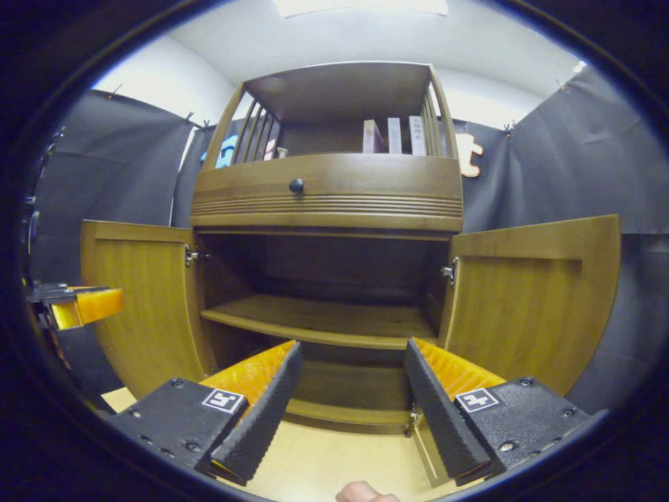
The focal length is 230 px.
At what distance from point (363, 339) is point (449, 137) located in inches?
18.88

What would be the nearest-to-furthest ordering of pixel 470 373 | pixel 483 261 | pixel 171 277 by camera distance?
pixel 470 373 → pixel 483 261 → pixel 171 277

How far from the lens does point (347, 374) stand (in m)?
0.639

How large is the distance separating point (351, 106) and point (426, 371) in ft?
2.904

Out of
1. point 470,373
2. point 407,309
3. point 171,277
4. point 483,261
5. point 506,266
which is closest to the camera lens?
point 470,373

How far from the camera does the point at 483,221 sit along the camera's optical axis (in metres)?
0.864

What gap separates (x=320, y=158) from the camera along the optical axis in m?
0.378

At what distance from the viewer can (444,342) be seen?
12.34 inches

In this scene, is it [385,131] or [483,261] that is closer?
[483,261]

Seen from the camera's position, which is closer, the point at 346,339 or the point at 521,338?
the point at 521,338

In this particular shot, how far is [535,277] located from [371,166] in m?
0.312

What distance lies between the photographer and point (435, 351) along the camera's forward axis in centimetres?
11.2

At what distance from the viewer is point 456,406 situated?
0.186 feet

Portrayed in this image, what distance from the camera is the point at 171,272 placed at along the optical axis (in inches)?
14.28

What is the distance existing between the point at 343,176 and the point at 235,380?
0.359 metres

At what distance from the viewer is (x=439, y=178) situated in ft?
1.082

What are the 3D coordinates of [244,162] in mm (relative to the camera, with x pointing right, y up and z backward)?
(-289, 318, -615)

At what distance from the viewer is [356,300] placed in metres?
0.630

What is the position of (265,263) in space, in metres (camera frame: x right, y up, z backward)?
(-0.228, -0.045, -0.714)

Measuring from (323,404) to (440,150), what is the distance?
2.665 ft

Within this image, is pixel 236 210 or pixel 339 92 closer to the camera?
pixel 236 210

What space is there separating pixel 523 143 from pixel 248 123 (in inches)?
52.01

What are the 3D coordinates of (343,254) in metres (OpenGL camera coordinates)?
(0.026, -0.011, -0.668)
